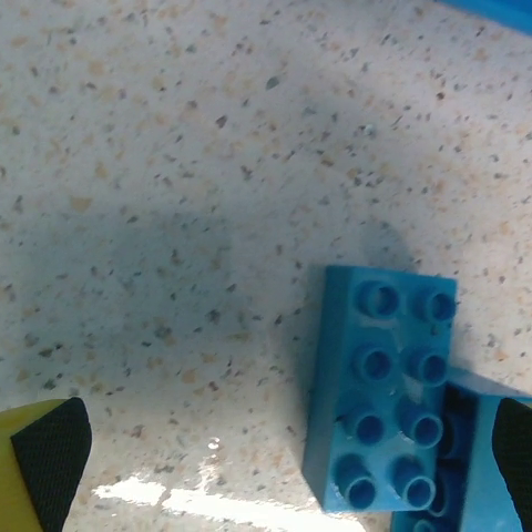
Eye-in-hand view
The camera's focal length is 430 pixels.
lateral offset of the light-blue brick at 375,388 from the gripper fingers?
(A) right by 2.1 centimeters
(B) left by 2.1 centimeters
A
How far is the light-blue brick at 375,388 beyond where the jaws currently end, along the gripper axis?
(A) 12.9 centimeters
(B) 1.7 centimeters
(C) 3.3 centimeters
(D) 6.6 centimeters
B
